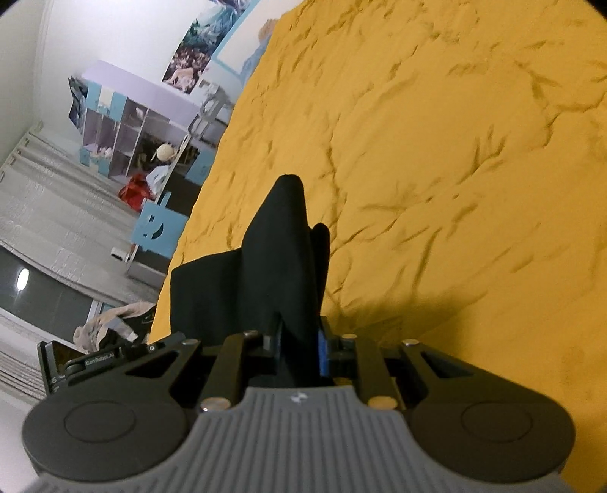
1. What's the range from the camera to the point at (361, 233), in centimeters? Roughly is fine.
35 cm
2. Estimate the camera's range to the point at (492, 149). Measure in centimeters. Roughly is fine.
23 cm
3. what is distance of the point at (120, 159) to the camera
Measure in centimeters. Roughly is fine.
229 cm
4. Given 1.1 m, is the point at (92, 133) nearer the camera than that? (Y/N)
N
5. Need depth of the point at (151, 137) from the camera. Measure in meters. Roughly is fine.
2.24 m
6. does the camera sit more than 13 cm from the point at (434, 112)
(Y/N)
Y
